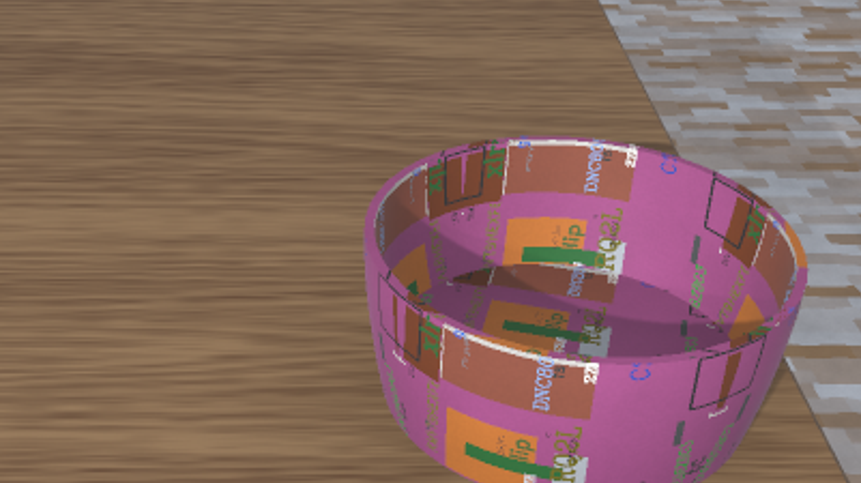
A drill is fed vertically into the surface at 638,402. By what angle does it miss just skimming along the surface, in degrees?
~5°
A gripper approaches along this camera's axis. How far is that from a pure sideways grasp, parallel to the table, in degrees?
~31°
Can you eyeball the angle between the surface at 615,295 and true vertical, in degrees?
~90°
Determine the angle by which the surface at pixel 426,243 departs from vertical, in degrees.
~8°
